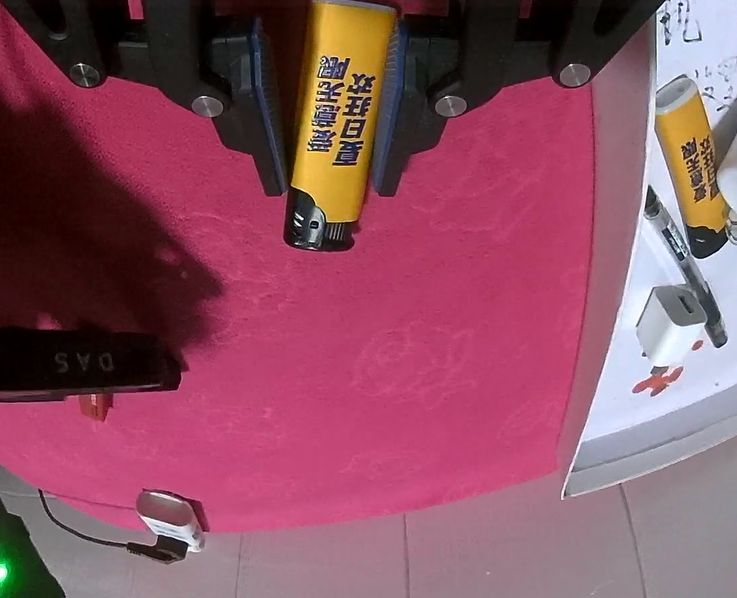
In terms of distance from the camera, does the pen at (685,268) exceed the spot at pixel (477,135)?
yes

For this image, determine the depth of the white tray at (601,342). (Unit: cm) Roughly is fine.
~15 cm

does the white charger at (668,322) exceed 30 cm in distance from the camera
no

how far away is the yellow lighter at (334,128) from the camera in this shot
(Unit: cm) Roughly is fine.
~11 cm

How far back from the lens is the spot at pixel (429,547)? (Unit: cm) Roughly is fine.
~32 cm

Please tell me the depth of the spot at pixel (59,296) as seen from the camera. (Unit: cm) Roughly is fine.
~16 cm

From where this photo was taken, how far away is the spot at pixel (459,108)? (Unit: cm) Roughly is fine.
~8 cm

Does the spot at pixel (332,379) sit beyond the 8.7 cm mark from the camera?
yes

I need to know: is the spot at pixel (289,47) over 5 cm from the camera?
yes

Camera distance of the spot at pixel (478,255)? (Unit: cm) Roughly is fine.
~16 cm

